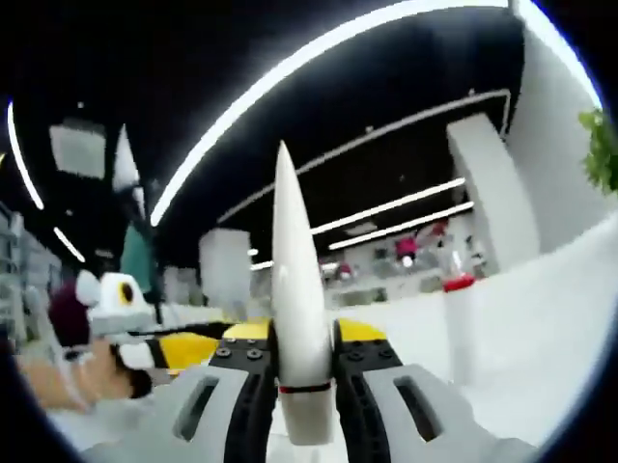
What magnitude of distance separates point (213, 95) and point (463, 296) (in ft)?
8.296

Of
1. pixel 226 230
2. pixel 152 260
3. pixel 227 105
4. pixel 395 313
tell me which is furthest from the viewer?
pixel 226 230

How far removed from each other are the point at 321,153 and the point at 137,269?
2.749m

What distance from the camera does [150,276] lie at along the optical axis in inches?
28.36

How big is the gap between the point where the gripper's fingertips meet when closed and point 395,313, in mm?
615

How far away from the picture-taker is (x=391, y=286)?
2.123 metres

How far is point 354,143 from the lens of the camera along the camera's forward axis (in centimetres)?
253.8

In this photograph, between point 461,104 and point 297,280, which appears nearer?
point 297,280

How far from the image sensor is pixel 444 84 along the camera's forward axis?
4.991ft

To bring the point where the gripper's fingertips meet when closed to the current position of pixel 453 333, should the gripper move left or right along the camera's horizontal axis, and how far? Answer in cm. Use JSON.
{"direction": "right", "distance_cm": 13.4}

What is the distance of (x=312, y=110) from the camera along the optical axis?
2154mm

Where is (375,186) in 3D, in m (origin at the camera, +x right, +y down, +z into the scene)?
(1.345, -0.868, 3.849)

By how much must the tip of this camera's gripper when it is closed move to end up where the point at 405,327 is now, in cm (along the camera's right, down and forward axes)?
(23.6, 19.1, 30.7)

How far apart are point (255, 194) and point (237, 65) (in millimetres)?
2428

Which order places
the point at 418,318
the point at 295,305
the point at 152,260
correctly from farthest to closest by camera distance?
the point at 152,260 → the point at 418,318 → the point at 295,305

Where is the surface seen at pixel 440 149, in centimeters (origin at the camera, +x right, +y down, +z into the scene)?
(221.3, -135.1, 267.8)

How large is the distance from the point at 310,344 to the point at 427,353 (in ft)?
0.992

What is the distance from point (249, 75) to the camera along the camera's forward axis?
1601 mm

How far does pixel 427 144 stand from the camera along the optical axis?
2.616m

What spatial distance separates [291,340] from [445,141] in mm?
3585

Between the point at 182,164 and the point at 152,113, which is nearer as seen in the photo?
the point at 152,113

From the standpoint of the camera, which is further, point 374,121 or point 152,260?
point 374,121

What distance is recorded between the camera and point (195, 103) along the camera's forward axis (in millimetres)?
1768

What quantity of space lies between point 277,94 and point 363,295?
10.171 ft

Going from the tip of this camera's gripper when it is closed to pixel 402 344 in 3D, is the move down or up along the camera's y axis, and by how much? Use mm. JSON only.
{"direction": "down", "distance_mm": 172}

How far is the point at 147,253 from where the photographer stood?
0.728 metres

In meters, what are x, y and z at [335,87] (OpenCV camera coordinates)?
(0.308, -1.561, 1.824)
